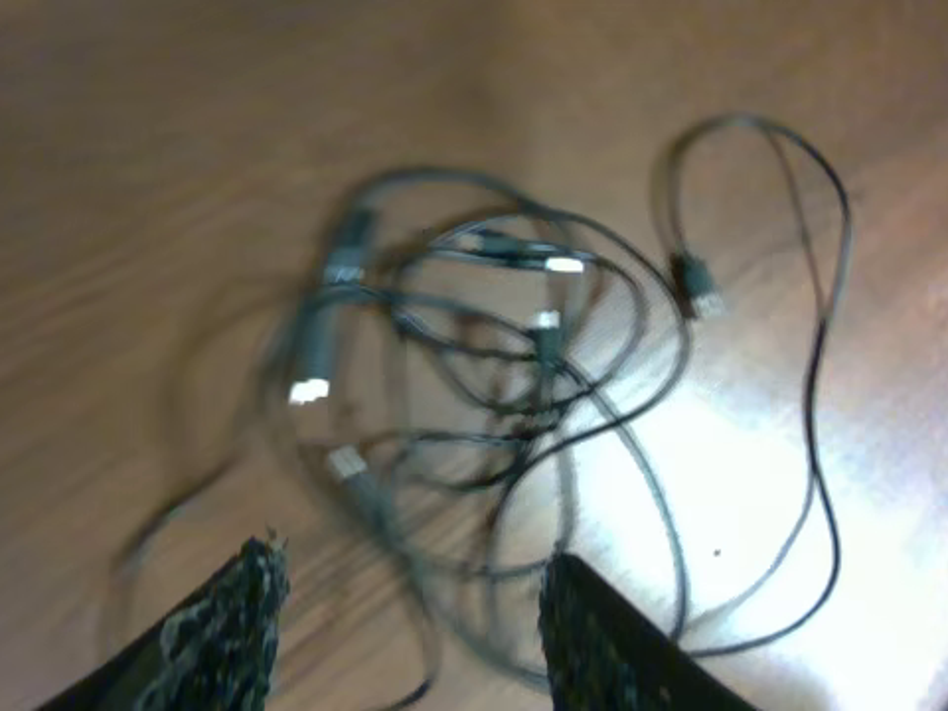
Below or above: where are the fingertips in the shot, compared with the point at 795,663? above
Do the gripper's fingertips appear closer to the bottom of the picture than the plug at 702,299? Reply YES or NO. YES
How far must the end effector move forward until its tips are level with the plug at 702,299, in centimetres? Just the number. 24.3
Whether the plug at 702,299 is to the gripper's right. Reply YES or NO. YES
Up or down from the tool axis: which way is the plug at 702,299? down
